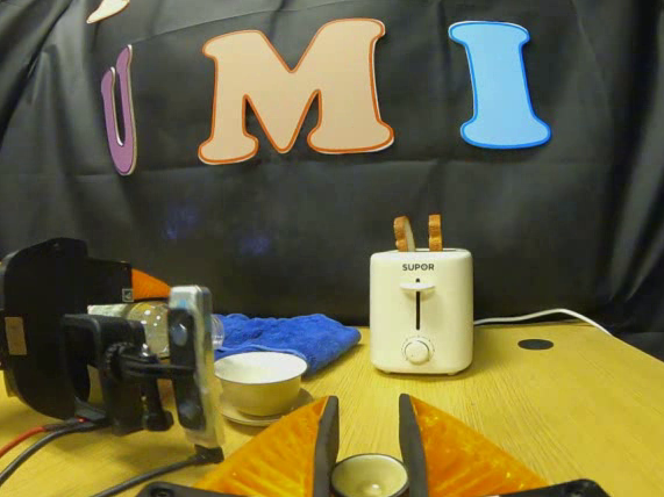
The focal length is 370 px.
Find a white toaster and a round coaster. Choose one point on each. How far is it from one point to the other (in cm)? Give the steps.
White toaster: at (421, 292), depth ≈ 42.0 cm
Round coaster: at (235, 413), depth ≈ 29.2 cm
Gap across the image ≈ 21.9 cm
Depth gap = 42.0 - 29.2 = 12.8 cm
Total distance = √(gap across the image² + depth gap²) = √(21.9² + 12.8²) = 25.4 cm
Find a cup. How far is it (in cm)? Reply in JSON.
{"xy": [369, 475], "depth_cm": 10.2}
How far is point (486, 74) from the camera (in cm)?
60.2
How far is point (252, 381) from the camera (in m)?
0.29
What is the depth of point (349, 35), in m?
0.62
